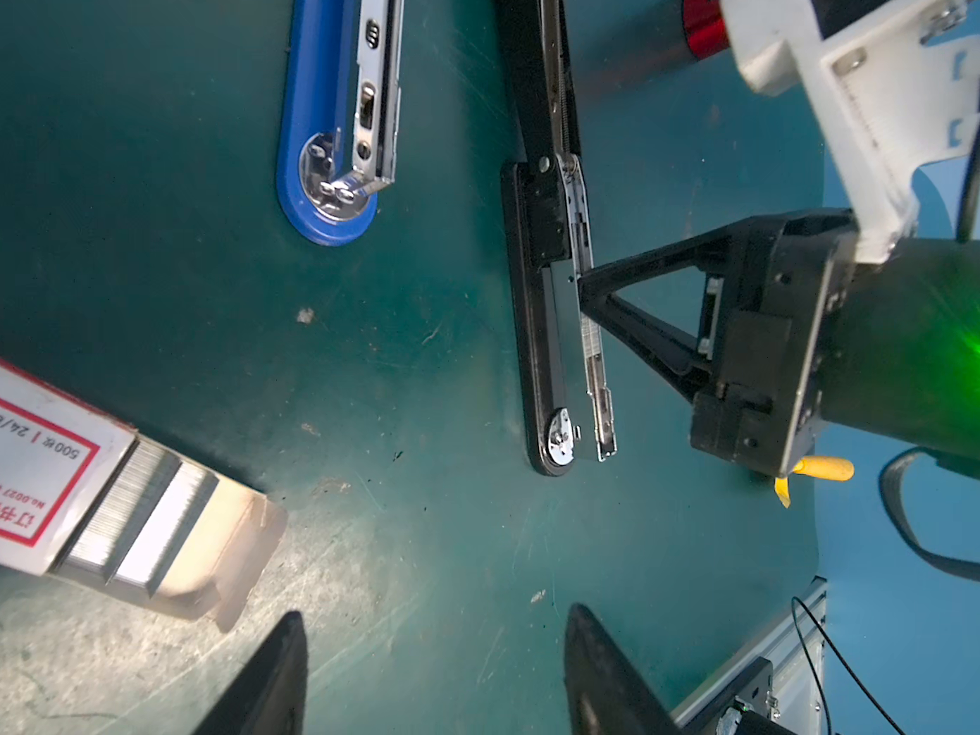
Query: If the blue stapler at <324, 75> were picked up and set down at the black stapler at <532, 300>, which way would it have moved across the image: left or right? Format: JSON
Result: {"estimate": "right"}
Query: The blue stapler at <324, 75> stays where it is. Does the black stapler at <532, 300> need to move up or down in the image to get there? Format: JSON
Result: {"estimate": "up"}
